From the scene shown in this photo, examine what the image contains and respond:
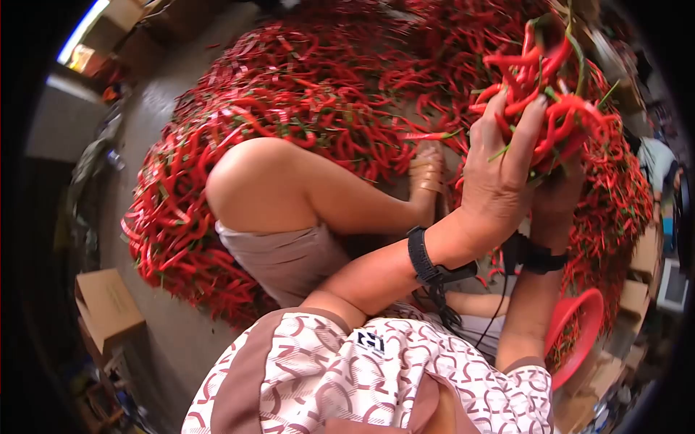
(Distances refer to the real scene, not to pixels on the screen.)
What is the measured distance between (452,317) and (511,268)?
0.21 meters

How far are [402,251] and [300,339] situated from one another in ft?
0.48

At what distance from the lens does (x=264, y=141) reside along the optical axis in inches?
9.48

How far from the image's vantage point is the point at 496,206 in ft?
0.57

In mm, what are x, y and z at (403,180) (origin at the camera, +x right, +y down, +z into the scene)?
(120, -109, 547)

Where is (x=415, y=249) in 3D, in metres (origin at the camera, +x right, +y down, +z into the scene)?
(0.065, 0.028, 0.235)

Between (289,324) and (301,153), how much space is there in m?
0.20

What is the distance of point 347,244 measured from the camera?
0.43 metres

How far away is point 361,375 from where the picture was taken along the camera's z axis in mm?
149

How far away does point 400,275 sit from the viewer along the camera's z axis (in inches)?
9.68

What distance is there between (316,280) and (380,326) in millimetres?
126

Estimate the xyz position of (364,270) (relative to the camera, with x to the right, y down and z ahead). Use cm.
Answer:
(1.1, 5.6, 26.6)

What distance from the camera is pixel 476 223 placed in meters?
0.20

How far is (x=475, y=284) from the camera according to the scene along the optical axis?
57.2 centimetres

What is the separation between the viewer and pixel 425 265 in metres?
0.23

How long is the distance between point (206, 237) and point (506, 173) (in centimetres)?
43.5

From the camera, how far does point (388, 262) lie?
0.26 meters
